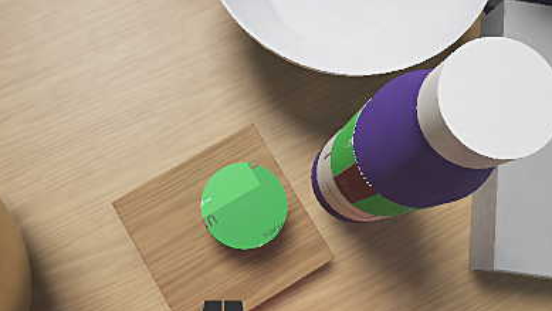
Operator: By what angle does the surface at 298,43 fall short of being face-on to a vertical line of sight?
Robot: ~47 deg
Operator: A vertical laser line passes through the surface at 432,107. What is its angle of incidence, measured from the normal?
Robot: ~89 deg
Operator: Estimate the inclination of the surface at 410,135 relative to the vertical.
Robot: ~17 deg
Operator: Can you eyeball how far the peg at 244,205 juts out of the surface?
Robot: ~19 mm
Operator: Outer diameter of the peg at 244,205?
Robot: ~36 mm
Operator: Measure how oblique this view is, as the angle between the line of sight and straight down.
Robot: ~13 deg
